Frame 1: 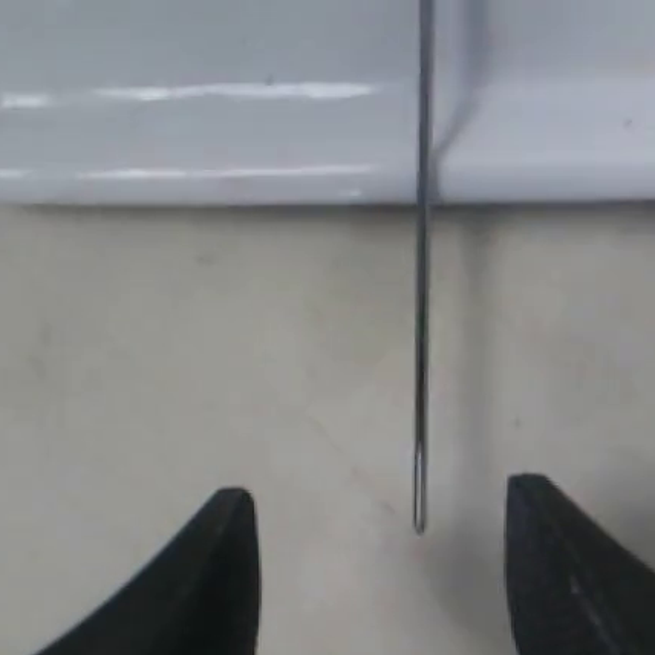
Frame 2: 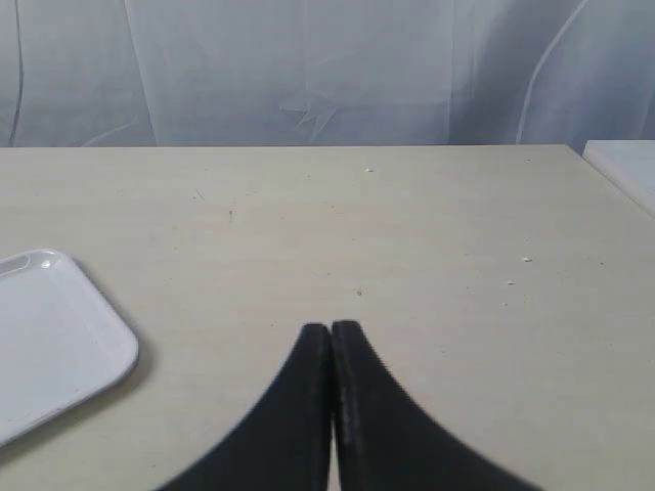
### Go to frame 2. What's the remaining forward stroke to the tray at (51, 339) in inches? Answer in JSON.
{"value_in": 8.7}

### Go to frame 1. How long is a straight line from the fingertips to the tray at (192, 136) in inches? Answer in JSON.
{"value_in": 3.2}

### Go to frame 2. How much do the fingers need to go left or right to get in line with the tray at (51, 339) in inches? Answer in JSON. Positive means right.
{"right_in": -7.8}

